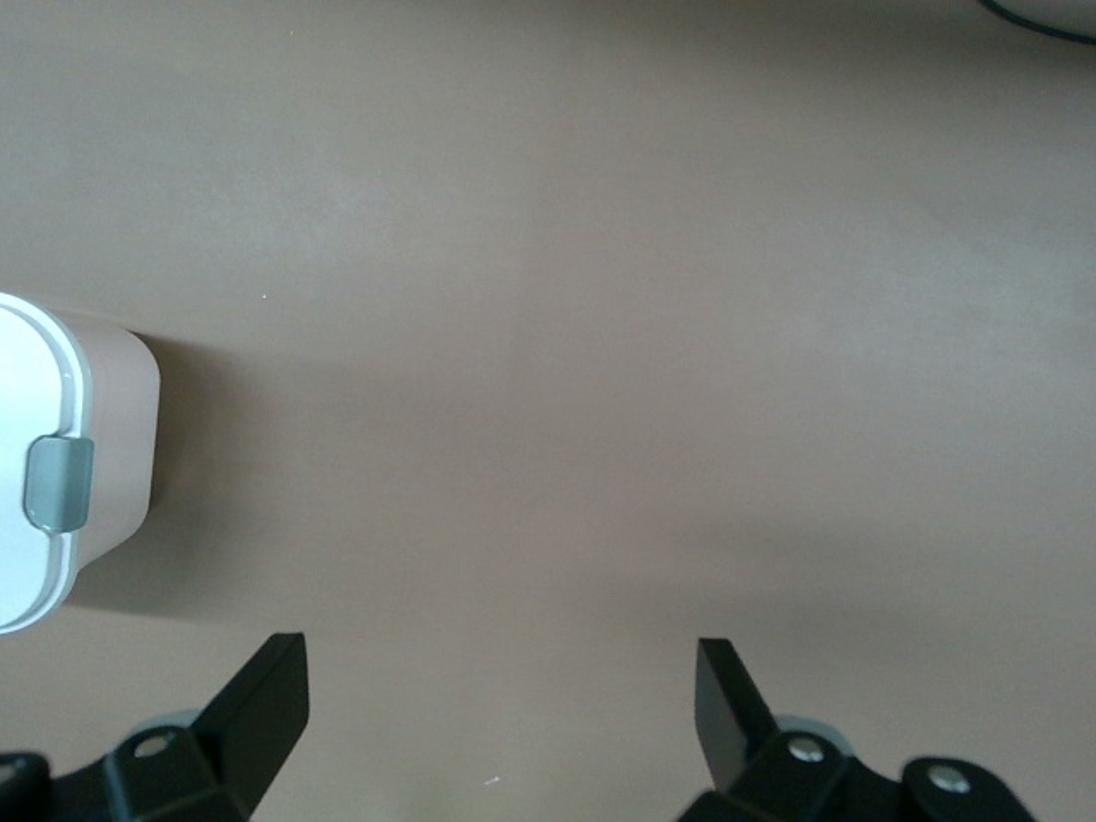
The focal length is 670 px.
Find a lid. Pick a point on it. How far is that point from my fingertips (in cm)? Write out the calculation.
Where the fingertips would meet: pixel (508, 654), depth ≈ 16.4 cm
Lid: pixel (47, 452), depth ≈ 43.6 cm
Forward = object depth - fingertip depth = 43.6 - 16.4 = 27.2 cm
Right of the fingertips ≈ -32.5 cm
Down from the fingertips ≈ -3.4 cm
Distance = √(forward² + right² + down²) = √(27.2² + (-32.5)² + (-3.4)²) = 42.5 cm
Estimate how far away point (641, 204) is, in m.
0.574
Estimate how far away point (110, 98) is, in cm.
56.1
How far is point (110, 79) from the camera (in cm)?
56.0
